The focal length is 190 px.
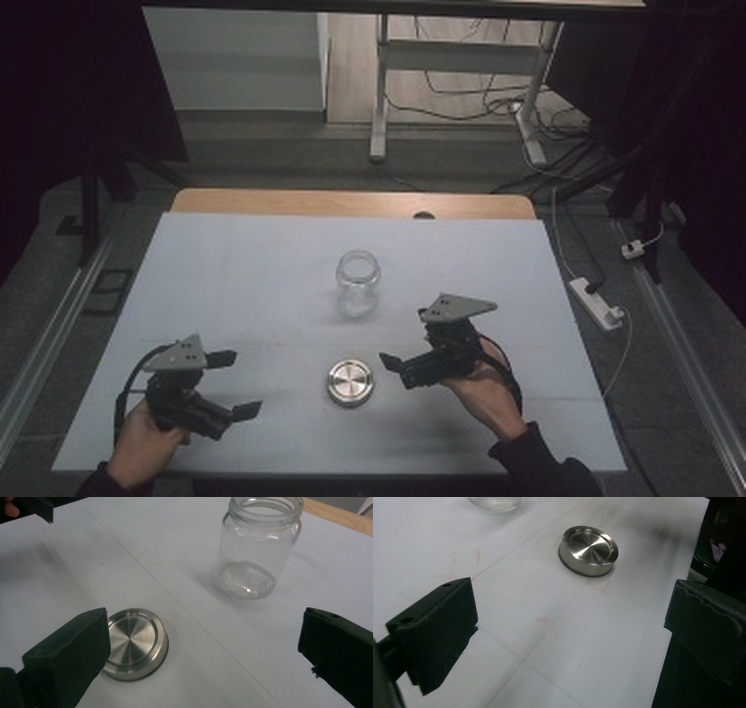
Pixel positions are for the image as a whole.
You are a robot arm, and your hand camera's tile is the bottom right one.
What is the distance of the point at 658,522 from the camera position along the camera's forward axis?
34.1cm

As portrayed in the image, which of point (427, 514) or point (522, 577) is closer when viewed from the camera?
point (522, 577)

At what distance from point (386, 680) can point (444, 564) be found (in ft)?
0.573

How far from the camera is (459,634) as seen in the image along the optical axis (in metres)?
0.071

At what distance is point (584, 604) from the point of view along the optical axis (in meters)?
0.199

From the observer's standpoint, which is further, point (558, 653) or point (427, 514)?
point (427, 514)

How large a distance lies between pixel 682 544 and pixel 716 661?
314 millimetres

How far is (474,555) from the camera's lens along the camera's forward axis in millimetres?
206

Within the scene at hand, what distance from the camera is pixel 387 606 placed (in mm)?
156

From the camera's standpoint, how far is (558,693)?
0.479ft

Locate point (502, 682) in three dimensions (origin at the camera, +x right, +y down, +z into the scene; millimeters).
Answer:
(-42, 60, 142)

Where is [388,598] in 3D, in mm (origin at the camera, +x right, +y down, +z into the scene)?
(-144, -3, 160)

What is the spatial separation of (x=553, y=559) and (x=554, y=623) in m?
0.087

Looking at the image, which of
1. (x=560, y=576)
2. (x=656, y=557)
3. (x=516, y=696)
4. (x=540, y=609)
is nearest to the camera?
(x=516, y=696)

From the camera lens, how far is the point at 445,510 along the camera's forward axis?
0.789ft

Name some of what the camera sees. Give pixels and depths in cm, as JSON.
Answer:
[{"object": "lid", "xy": [589, 550], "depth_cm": 22.6}]

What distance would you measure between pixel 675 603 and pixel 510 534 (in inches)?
8.29

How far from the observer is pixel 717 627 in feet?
0.209
